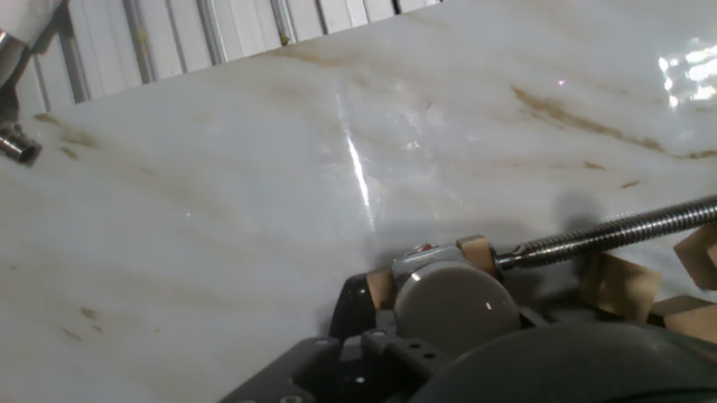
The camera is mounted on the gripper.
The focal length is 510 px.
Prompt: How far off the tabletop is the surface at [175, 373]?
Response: 0.0 inches

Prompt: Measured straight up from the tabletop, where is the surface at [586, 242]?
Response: 0.7 inches

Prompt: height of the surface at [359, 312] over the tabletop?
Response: 1.1 inches

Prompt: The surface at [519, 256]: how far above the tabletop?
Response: 0.8 inches

